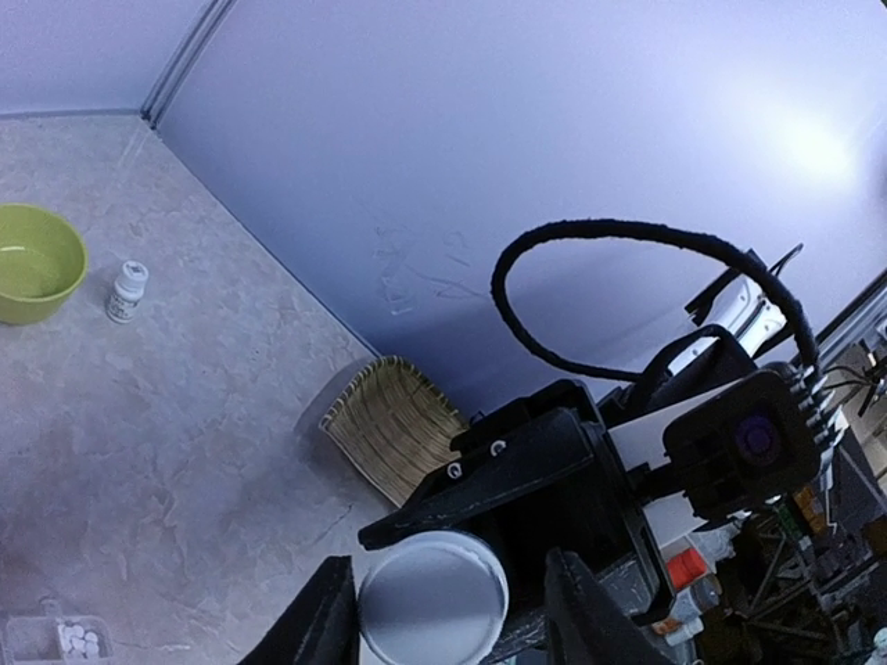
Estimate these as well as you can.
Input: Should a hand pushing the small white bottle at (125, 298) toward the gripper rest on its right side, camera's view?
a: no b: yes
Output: a
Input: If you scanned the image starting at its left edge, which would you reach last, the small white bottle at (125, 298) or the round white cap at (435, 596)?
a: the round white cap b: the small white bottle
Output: a
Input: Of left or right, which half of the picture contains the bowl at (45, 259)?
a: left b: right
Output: a
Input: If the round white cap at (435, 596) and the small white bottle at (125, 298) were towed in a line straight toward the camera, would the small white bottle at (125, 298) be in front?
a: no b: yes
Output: a
